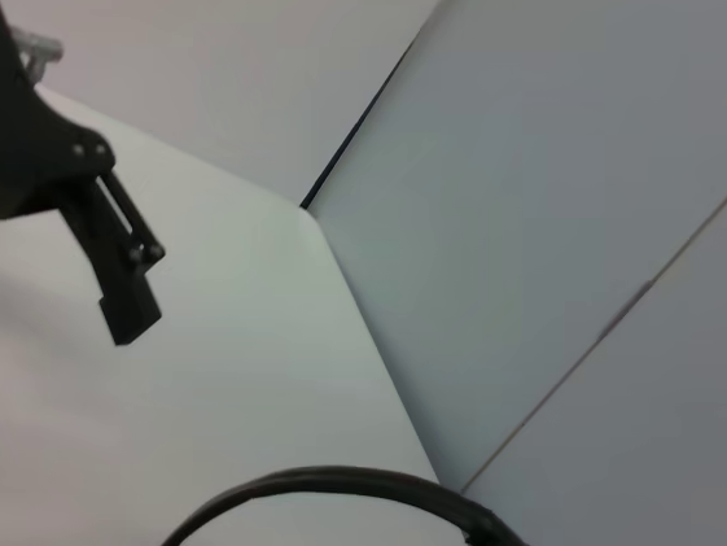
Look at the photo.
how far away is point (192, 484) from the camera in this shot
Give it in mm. 408 mm
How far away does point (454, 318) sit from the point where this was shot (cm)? 62.1 cm
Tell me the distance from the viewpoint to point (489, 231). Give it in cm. 61.9 cm
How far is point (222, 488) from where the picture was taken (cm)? 41.8 cm
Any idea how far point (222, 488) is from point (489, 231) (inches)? 12.0 in
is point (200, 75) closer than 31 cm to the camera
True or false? false
